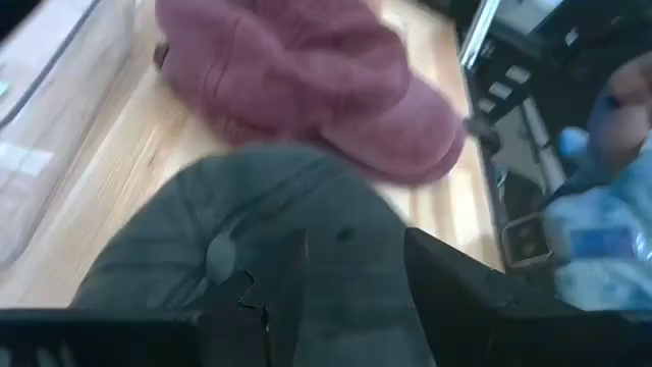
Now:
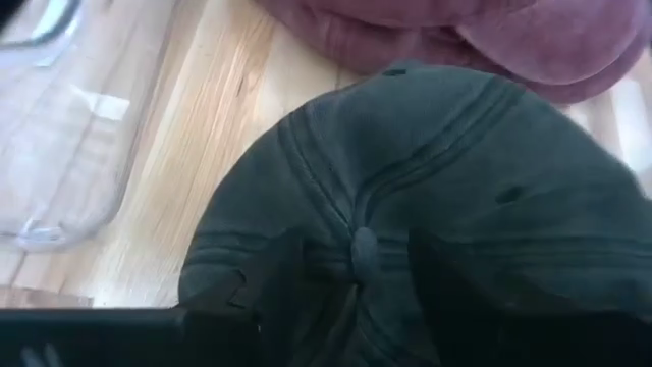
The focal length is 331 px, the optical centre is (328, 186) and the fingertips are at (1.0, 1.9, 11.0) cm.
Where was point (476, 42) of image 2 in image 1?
[335, 141]
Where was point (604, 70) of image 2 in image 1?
[434, 165]
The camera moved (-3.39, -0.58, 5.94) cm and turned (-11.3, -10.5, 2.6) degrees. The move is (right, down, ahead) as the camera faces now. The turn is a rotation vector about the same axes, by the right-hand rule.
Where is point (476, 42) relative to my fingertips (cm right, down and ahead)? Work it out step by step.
In image 1: (335, 141)
Lens distortion: small
With the camera's turn undone = (335, 141) rotated by (11.3, 10.5, -2.6) degrees = (395, 68)
Shift in x = 395 − 476 = -81 px
Pixels from centre = 395 − 328 = 67 px
Depth = (focal length × move right − pixels from centre × move ahead) ÷ shift = (331 × (-3.39) − 67 × 5.94) ÷ (-81) = (-1122.09 − 397.98) ÷ (-81) = -1520.07 ÷ (-81) = 18.8 cm
Right of the camera ≈ 8.5 cm
Down from the camera ≈ -8.3 cm
Offset = (right, down, depth) − fingertips = (8.5, -8.3, 18.8) − (1.0, 1.9, 11.0) = (7.5, -10.2, 7.8) cm
Between the fingers? no
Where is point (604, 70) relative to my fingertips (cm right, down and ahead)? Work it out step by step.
In image 1: (434, 165)
Lens distortion: small
With the camera's turn undone = (434, 165) rotated by (11.3, 10.5, -2.6) degrees = (509, 86)
Shift in x = 509 − 604 = -95 px
Pixels from centre = 509 − 328 = 181 px
Depth = (focal length × move right − pixels from centre × move ahead) ÷ shift = (331 × (-3.39) − 181 × 5.94) ÷ (-95) = (-1122.09 − 1075.14) ÷ (-95) = -2197.23 ÷ (-95) = 23.1 cm
Right of the camera ≈ 19.6 cm
Down from the camera ≈ -8.2 cm
Offset = (right, down, depth) − fingertips = (19.6, -8.2, 23.1) − (1.0, 1.9, 11.0) = (18.6, -10.1, 12.1) cm
Between the fingers? no
